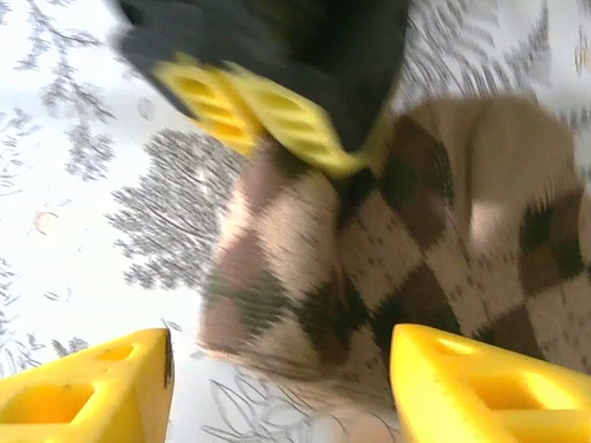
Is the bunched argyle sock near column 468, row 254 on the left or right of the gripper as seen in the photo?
right

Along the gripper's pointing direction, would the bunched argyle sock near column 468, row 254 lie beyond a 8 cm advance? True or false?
False

